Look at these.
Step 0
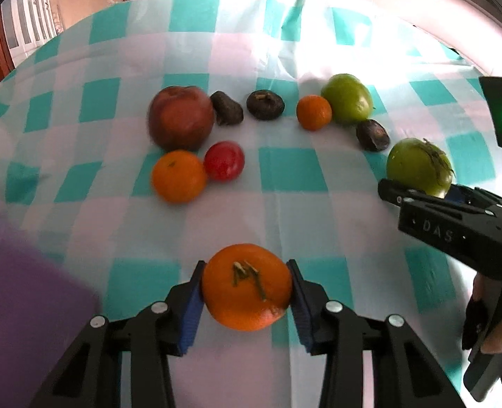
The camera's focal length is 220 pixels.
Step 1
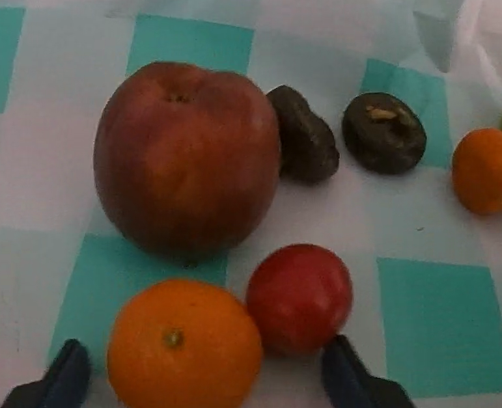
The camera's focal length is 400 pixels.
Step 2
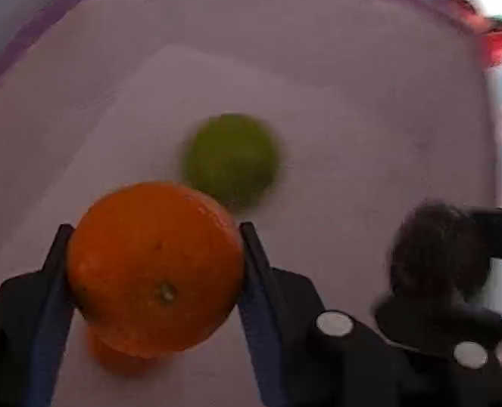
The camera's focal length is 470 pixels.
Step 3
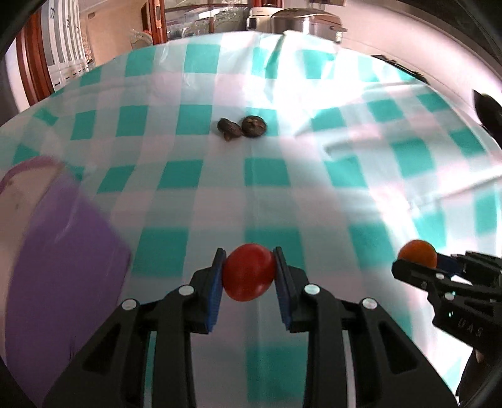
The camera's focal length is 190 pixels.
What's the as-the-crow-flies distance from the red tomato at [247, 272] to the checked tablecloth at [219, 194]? 13.2 cm
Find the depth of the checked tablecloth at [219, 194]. 21.8 cm
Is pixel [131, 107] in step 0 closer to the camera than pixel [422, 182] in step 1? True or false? False
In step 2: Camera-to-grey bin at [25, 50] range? 22.9 cm
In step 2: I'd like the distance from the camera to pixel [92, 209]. 10.3 cm
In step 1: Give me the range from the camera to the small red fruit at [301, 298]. 10.2 cm
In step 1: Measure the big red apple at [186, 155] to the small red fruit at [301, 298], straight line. 5.0 cm
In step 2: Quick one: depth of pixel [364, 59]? 34.7 cm
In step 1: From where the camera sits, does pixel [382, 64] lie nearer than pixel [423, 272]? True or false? False
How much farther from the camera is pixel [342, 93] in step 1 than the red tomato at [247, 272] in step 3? 9.8 cm
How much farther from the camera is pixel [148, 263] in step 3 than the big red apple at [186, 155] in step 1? 5.3 cm
